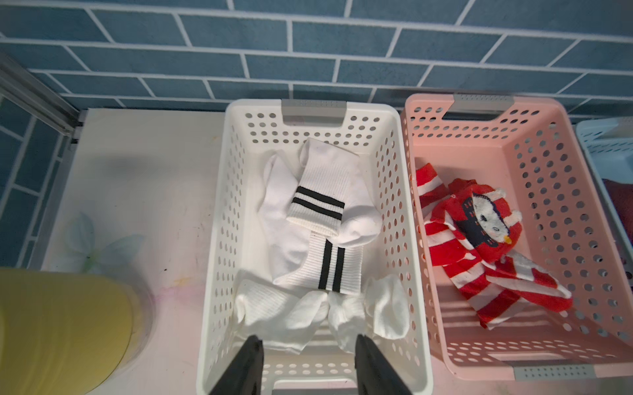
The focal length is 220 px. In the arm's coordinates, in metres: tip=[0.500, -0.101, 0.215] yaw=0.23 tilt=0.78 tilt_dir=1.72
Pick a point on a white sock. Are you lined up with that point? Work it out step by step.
White sock: at (284, 318)
Where the gripper would land if lowered vertically: (298, 304)
Gap right in the image ~ -0.017 m
Gap up in the image ~ -0.015 m
Image right, in the arm's axes = (cos(yaw), sin(yaw)) = (cos(0.23), sin(0.23)) = (0.974, 0.228)
Image up, in the arm's axes = (-sin(yaw), cos(yaw)) = (-0.228, 0.974)
Move = gap right * image right + gap up * image up = -0.017 * (0.974, 0.228) + (-0.015) * (-0.228, 0.974) = (-0.013, -0.018) m
Goal = tip + move = (0.500, -0.101) + (-0.013, -0.018) = (0.487, -0.119) m
Length of the move = sqrt((-0.013)**2 + (-0.018)**2) = 0.022 m
Lined up (within 0.02 m)? 0.022 >= 0.02, so no
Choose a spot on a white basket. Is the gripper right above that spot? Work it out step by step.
White basket: at (258, 133)
Where the gripper would land if lowered vertically: (298, 304)
Gap right in the image ~ -0.059 m
Gap up in the image ~ 0.210 m
Image right, in the arm's axes = (cos(yaw), sin(yaw)) = (cos(0.23), sin(0.23)) = (0.974, 0.228)
Image up, in the arm's axes = (-sin(yaw), cos(yaw)) = (-0.228, 0.974)
Move = gap right * image right + gap up * image up = -0.059 * (0.974, 0.228) + 0.210 * (-0.228, 0.974) = (-0.105, 0.191) m
Goal = tip + move = (0.500, -0.101) + (-0.105, 0.191) = (0.395, 0.090) m
Length of the move = sqrt((-0.105)**2 + 0.191**2) = 0.218 m
Lined up (within 0.02 m)? 0.218 >= 0.02, so no
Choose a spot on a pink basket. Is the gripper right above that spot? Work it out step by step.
Pink basket: at (517, 152)
Where the gripper would land if lowered vertically: (298, 304)
Gap right in the image ~ 0.332 m
Gap up in the image ~ 0.200 m
Image right, in the arm's axes = (cos(yaw), sin(yaw)) = (cos(0.23), sin(0.23)) = (0.974, 0.228)
Image up, in the arm's axes = (-sin(yaw), cos(yaw)) = (-0.228, 0.974)
Move = gap right * image right + gap up * image up = 0.332 * (0.974, 0.228) + 0.200 * (-0.228, 0.974) = (0.278, 0.270) m
Goal = tip + move = (0.500, -0.101) + (0.278, 0.270) = (0.778, 0.169) m
Length of the move = sqrt(0.278**2 + 0.270**2) = 0.388 m
Lined up (within 0.02 m)? 0.388 >= 0.02, so no
